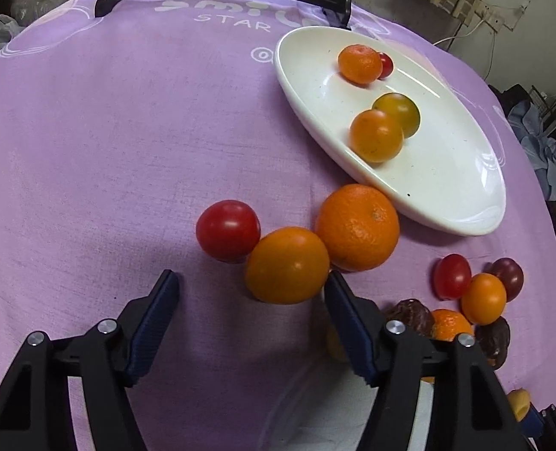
Operator: Guess how far the point at (171, 46) is from the lens.
Robot: approximately 18.9cm
Operator: Estimate how far the point at (210, 87) lies from the point at (255, 385) in the physical scene.
Robot: approximately 19.9cm
Operator: What depth would a depth sensor at the camera report for the point at (469, 154)?
Robot: approximately 23.2cm
Operator: If you measured from the camera, how much farther would the point at (210, 87) be than the point at (34, 284)?
Robot: approximately 8.6cm
Operator: how far the point at (298, 413) from the point at (34, 284)
Robot: approximately 15.1cm
Operator: Distance of the point at (298, 413) from the lens?
Robot: approximately 10.6cm
Operator: How far is the point at (236, 365) from where the picture was taken?
Robot: approximately 11.0cm
Operator: Give me the direct distance from the point at (469, 154) to the point at (236, 365).
Robot: approximately 30.2cm
